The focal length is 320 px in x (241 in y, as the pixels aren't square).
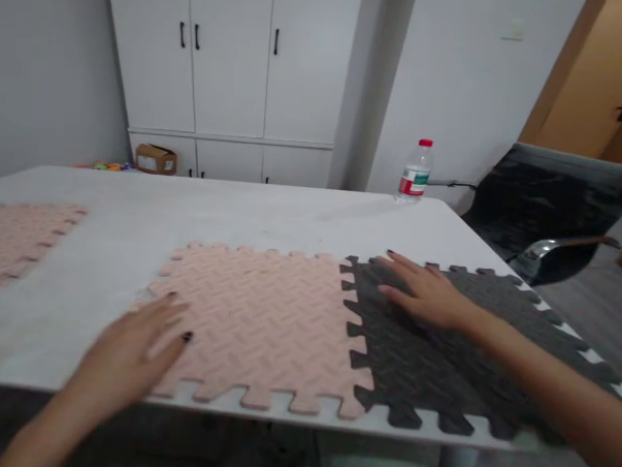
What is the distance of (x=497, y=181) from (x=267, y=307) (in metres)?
1.313

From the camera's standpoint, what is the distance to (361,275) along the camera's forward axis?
0.572 metres

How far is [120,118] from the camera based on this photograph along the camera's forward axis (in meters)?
1.576

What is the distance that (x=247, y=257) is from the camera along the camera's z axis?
0.582 meters

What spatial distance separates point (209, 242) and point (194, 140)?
4.118 ft

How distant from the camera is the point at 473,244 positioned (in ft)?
2.337

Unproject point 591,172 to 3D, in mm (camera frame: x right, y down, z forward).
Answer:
(933, -276, 1115)

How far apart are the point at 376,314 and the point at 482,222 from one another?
3.939ft

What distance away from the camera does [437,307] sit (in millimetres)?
431

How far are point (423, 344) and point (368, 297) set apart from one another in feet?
0.330

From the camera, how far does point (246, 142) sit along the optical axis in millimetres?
1611

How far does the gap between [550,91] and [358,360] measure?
1.698m

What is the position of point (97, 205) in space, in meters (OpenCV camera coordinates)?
(-0.491, -0.080, 0.701)

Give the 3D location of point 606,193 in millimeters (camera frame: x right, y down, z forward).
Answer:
(944, -176, 1095)

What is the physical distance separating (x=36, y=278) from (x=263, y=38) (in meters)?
1.437

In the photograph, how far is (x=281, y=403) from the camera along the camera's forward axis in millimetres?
370

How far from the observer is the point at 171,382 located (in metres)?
0.370

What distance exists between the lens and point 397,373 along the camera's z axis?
414 millimetres
